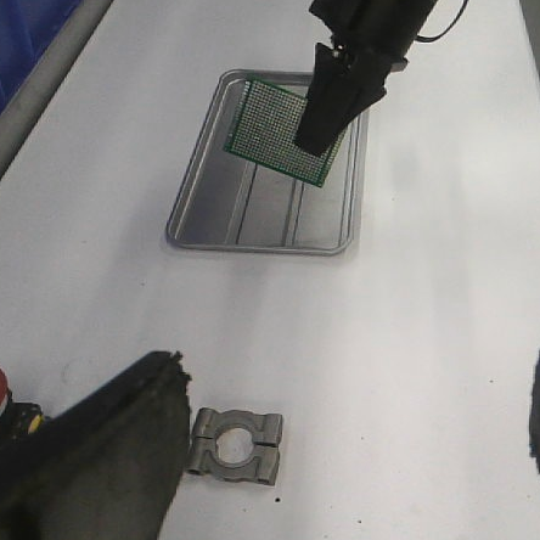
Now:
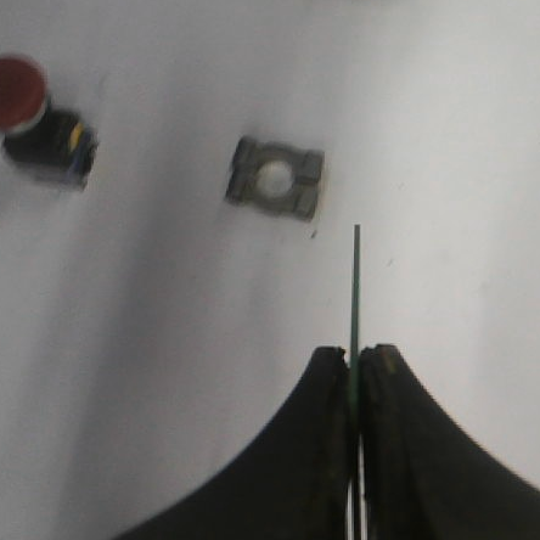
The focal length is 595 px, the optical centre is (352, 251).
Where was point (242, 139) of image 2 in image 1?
[200, 411]
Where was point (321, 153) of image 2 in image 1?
[280, 417]
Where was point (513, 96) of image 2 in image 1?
[454, 339]
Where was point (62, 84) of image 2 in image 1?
[25, 379]
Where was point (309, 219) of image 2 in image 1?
[272, 484]
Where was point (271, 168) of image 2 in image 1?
[231, 436]
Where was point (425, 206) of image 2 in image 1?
[387, 455]
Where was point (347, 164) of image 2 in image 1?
[306, 422]
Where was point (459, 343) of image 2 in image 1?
out of view
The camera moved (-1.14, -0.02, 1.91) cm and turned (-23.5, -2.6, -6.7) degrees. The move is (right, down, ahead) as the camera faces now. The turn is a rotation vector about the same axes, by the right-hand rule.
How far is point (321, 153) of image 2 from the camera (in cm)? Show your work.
Match in image 1: (280, 417)
Lens distortion: small
Corrected for the turn = (280, 417) rotated by (23.5, 2.6, 6.7) degrees = (305, 161)
Parallax in x = 305 - 321 = -16 px
Pixels from centre = 305 - 352 = -47 px
Depth = (focal length * move right - pixels from centre * move ahead) / parallax = (595 * (-1.14) - (-47) * 1.91) / (-16) = (-678.3 - (-89.77)) / (-16) = -588.53 / (-16) = 36.8 cm
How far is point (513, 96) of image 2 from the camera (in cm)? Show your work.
Match in image 1: (454, 339)
Lens distortion: small
Corrected for the turn = (454, 339) rotated by (23.5, 2.6, 6.7) degrees = (488, 104)
Parallax in x = 488 - 513 = -25 px
Pixels from centre = 488 - 352 = 136 px
Depth = (focal length * move right - pixels from centre * move ahead) / parallax = (595 * (-1.14) - 136 * 1.91) / (-25) = (-678.3 - 259.76) / (-25) = -938.06 / (-25) = 37.5 cm
